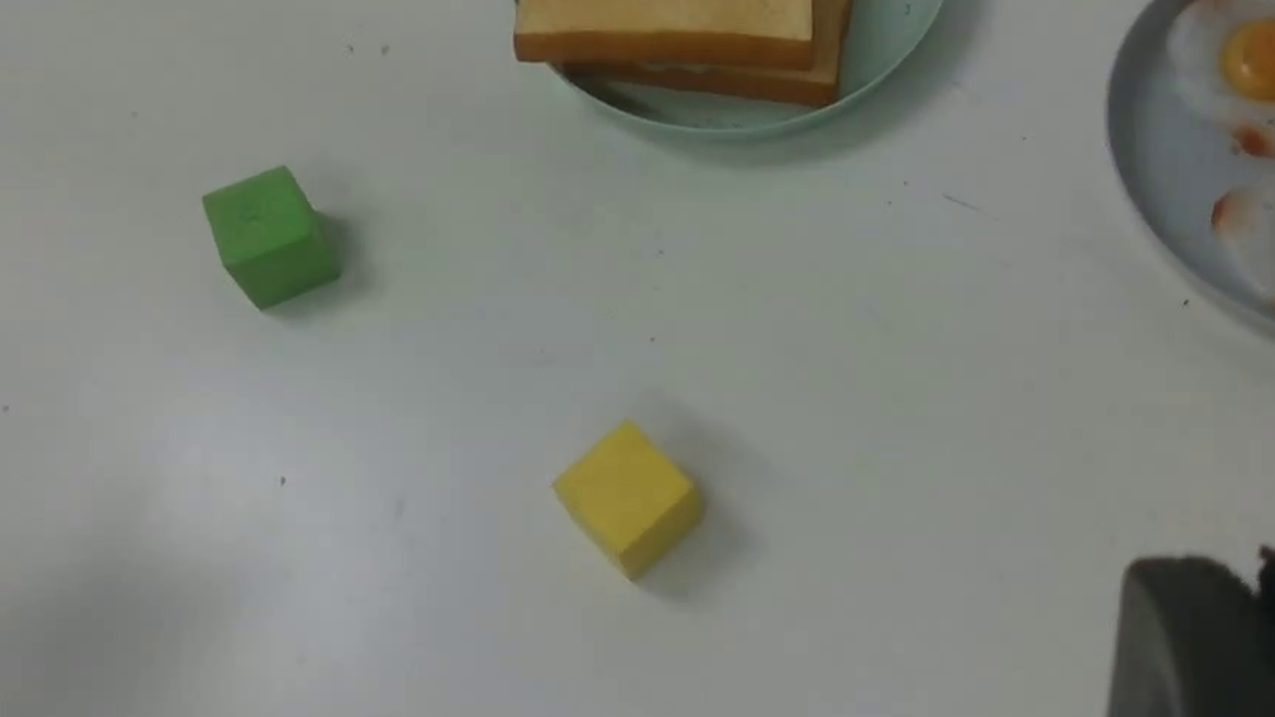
**is the green cube near [278, 258] thinner than 0.02 m across
True or false?**
false

**Could you tell me the width of the yellow cube near [636, 504]? (Unit: m)**
approx. 0.044 m

**How much distance separates the camera from the green cube near [278, 258]? (Unit: m)**
approx. 0.507 m

